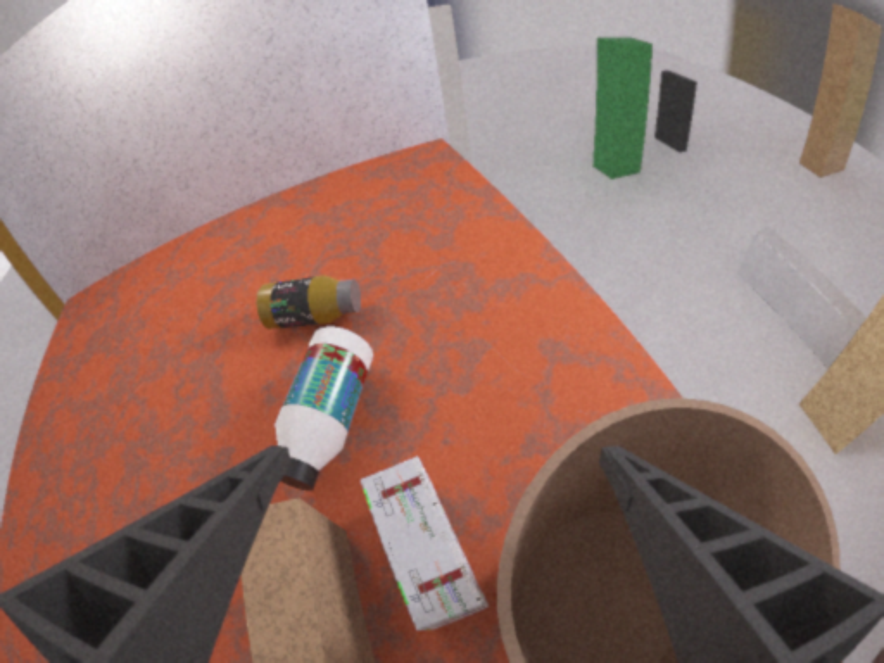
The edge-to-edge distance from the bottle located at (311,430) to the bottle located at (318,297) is 0.035 meters.
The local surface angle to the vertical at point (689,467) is 1 degree.
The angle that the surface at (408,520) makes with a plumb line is 90 degrees.
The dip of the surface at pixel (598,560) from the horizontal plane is 0 degrees.
